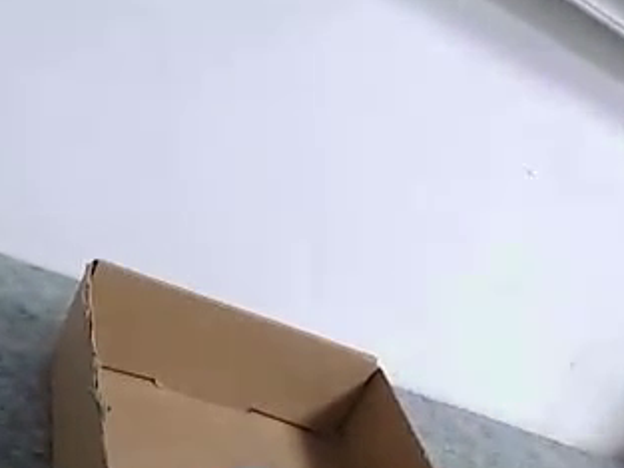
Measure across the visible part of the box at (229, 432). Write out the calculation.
Physical size ≈ 16.2 cm
Endpoints: (52, 422), (420, 443)
Size in pixels = √((420 − 52)² + (443 − 422)²) = 369 px
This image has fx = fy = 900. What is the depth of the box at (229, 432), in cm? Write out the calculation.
Depth = focal length × physical size ÷ size in pixels = 900 × 16.2 ÷ 369 = 39.5 cm
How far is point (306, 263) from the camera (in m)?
0.508
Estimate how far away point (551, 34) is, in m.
0.470
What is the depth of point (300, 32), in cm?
43.6
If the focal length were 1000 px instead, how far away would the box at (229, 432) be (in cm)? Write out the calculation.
Depth = focal length × physical size ÷ size in pixels = 1000 × 16.2 ÷ 369 = 43.9 cm
